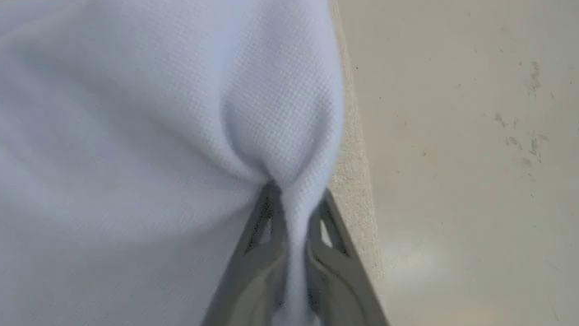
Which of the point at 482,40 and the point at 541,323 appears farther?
the point at 482,40

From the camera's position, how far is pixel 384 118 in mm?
773

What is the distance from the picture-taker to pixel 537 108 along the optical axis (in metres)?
0.968

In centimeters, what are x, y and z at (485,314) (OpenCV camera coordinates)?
(37.0, 28.7, 77.6)

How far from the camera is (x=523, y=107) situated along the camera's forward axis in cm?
94.7

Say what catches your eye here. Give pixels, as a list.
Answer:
- shirt [1, 188]

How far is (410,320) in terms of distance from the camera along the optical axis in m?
0.703

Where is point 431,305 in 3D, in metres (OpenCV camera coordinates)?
(0.251, 0.253, 0.728)

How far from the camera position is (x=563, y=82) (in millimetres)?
1035

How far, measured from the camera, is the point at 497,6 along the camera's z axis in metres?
0.989

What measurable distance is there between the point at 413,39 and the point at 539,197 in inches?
17.57

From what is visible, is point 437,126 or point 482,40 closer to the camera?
point 437,126

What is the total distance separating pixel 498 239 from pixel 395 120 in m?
0.324

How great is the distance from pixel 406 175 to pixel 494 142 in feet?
0.848

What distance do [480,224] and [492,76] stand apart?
342 mm

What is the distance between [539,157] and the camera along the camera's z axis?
932 millimetres

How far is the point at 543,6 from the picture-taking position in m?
1.069
